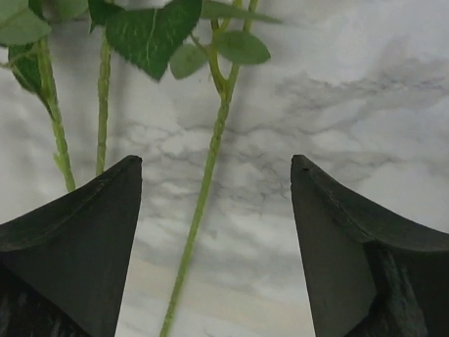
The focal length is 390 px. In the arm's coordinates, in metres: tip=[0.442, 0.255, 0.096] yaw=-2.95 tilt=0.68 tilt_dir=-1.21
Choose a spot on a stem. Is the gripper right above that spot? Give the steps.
Stem: pixel (48, 85)
Going straight down, the gripper lands at: (237, 119)
Offset right in the image ≈ -0.101 m
Offset up in the image ≈ 0.024 m
Image right, in the arm's axes = (cos(yaw), sin(yaw)) = (cos(-2.95), sin(-2.95)) = (-0.982, -0.190)
Image up, in the arm's axes = (-sin(yaw), cos(yaw)) = (0.190, -0.982)
Move = offset right · image right + offset up · image up = -0.101 · (-0.982, -0.190) + 0.024 · (0.190, -0.982) = (0.104, -0.004) m
Target = tip + move = (0.442, 0.255) + (0.104, -0.004) = (0.546, 0.251) m
Distance to move = √(0.104² + (-0.004)²) = 0.104 m
Lined up (within 0.02 m)? 0.104 ≥ 0.02, so no
